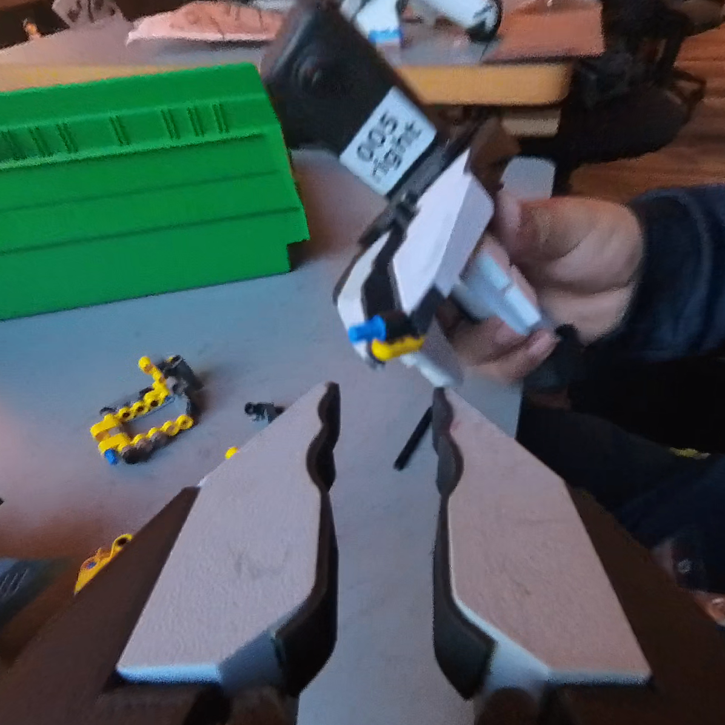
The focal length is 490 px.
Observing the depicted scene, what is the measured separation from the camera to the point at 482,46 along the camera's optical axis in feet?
1.891

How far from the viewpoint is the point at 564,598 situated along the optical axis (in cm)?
6.6

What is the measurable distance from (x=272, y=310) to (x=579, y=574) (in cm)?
32.2

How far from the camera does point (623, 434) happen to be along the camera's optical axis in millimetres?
325

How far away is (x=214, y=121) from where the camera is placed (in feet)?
1.674

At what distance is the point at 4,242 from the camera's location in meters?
0.352

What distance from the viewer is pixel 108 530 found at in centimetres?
23.2

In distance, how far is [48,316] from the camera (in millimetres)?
389

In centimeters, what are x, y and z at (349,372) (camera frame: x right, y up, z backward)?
(-0.7, -1.0, -30.7)

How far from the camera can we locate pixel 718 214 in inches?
10.84

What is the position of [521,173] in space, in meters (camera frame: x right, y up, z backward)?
(0.163, 0.183, -0.520)

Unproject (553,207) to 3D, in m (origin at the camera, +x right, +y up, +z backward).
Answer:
(0.092, 0.070, -0.241)

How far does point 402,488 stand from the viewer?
9.22 inches
